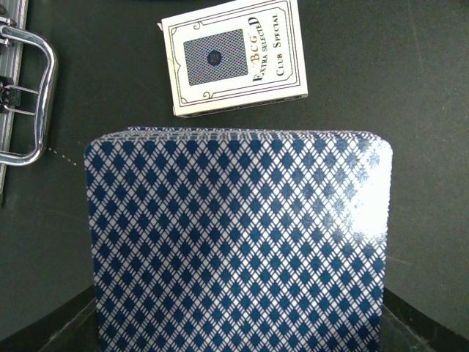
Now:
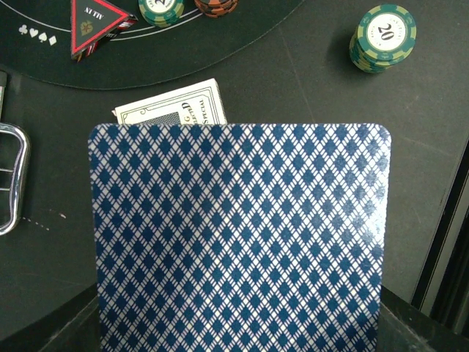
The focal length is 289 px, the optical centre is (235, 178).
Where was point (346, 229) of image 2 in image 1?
moved
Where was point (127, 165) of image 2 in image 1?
moved
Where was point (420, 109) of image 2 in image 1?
out of view
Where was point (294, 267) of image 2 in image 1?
moved
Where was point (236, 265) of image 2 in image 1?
moved
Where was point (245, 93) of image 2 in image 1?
[330, 13]
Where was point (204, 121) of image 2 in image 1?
[276, 43]
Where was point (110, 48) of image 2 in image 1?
out of view
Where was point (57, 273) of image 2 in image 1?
[83, 213]
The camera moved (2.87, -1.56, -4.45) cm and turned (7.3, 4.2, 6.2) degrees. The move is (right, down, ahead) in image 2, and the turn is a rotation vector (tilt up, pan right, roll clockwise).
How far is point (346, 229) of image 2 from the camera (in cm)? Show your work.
In image 1: it moved, so can't triangulate
Depth by eye: about 6.4 cm
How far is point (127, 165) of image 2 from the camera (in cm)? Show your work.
In image 1: it moved, so can't triangulate
Depth by eye: about 6.3 cm
